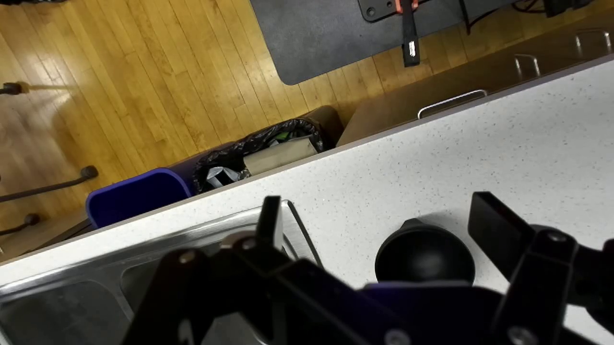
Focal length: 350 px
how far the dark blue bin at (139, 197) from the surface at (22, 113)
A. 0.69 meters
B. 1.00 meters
B
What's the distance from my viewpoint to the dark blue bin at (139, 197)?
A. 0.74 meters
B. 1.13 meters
B
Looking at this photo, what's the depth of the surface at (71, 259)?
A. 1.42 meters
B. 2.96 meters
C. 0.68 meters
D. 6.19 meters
C
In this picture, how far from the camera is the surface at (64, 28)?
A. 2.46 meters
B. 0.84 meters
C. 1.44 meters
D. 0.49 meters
C
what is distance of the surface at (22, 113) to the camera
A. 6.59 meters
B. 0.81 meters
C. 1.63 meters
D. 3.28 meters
C
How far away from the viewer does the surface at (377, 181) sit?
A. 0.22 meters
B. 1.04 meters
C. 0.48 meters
C
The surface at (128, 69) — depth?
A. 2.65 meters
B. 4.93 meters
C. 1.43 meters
C
